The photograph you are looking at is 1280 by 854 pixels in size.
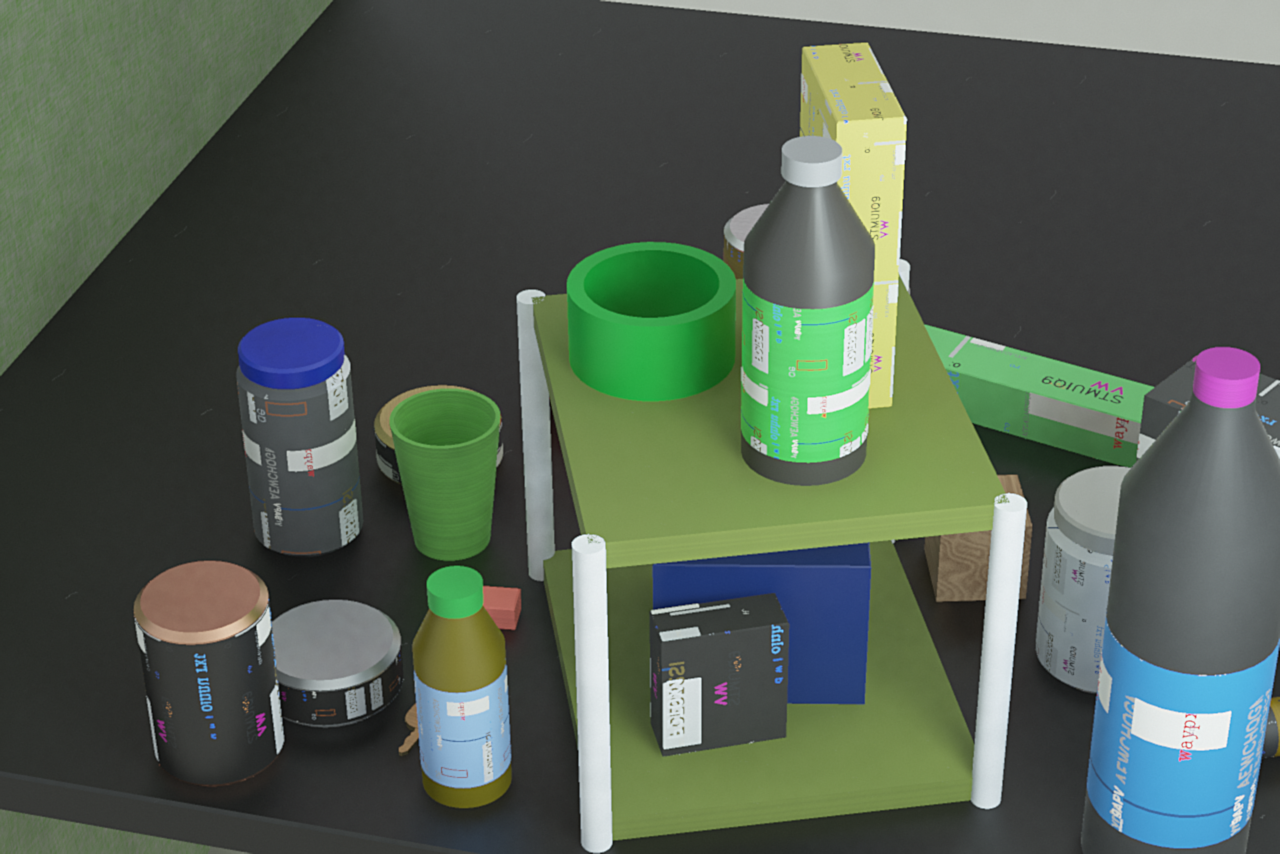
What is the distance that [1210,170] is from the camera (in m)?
2.052

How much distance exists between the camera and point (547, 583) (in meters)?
1.567

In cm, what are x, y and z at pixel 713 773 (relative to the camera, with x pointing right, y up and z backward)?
(4.1, -19.4, -141.4)

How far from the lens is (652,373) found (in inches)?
54.49

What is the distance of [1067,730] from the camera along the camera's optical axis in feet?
4.813

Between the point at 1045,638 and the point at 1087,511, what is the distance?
0.092 meters

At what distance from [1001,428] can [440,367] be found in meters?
0.401

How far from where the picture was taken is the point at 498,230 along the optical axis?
198.0 centimetres

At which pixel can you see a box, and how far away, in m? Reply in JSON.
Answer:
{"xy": [718, 674], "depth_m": 1.402}

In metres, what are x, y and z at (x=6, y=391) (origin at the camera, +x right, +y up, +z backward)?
(-0.448, 0.025, -1.790)

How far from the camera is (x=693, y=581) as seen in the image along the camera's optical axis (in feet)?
4.652

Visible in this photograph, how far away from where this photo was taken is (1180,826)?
4.319ft

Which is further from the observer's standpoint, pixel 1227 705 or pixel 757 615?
pixel 757 615

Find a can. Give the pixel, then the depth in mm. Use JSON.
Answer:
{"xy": [336, 662], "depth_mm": 1471}

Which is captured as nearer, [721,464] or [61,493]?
[721,464]

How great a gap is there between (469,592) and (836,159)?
310 mm

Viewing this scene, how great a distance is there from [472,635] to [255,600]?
12.8 cm

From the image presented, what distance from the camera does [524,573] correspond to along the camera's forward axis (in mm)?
1601
